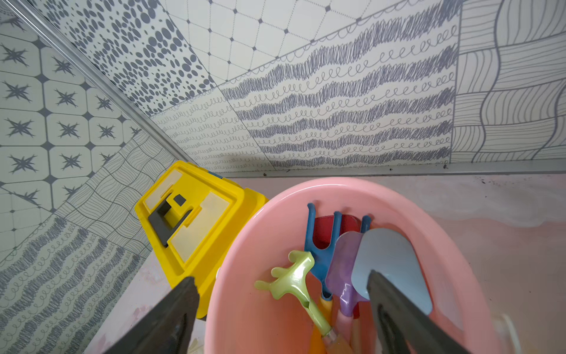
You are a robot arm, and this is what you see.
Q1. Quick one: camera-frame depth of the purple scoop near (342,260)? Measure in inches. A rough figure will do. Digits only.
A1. 8

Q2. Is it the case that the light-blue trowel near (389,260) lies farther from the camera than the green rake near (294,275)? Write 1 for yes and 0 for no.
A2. 0

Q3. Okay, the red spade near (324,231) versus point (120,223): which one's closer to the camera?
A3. red spade near (324,231)

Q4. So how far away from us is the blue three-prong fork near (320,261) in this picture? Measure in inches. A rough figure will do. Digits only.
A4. 10

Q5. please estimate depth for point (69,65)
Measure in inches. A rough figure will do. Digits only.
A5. 21

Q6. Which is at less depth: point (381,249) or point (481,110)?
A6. point (381,249)

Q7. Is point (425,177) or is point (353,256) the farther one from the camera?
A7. point (425,177)

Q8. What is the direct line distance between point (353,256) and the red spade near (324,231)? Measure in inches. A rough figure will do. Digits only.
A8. 2

